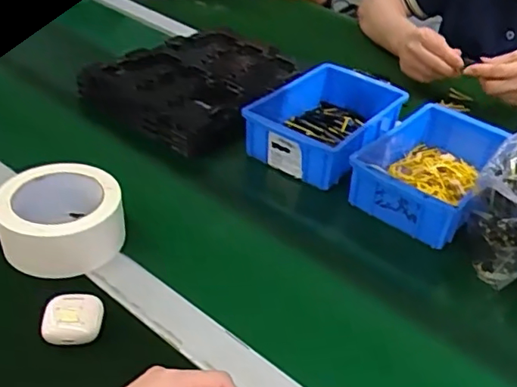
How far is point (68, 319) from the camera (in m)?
0.463
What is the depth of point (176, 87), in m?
0.785
